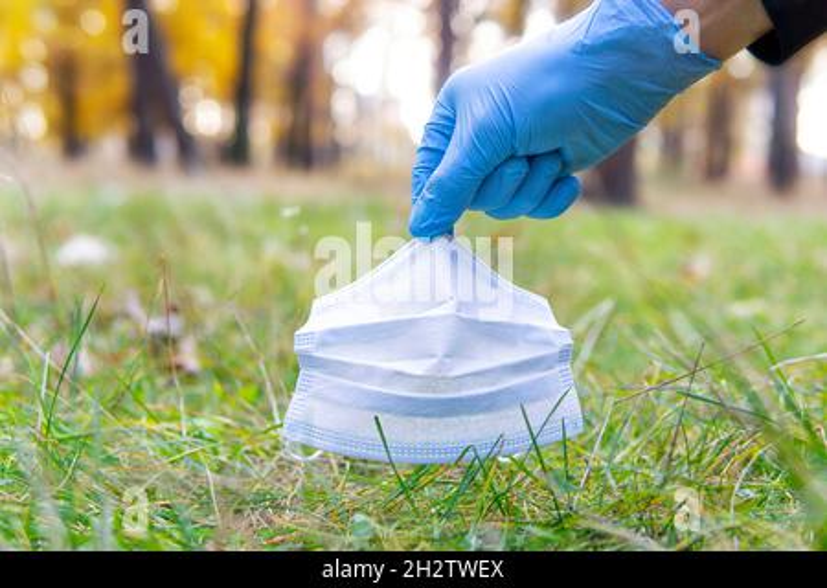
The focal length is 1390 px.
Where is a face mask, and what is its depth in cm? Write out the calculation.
Pixel: (432, 362)
Edges: (300, 366), (568, 362)
Size in pixels = √((568 - 300)² + (366 - 362)²) = 268 px
True size ≈ 16.0 cm
Depth = focal length · true size / size in pixels = 1390 · 16.0 / 268 = 83.0 cm
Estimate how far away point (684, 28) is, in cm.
95.6
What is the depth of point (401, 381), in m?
0.81
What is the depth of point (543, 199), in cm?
103.1
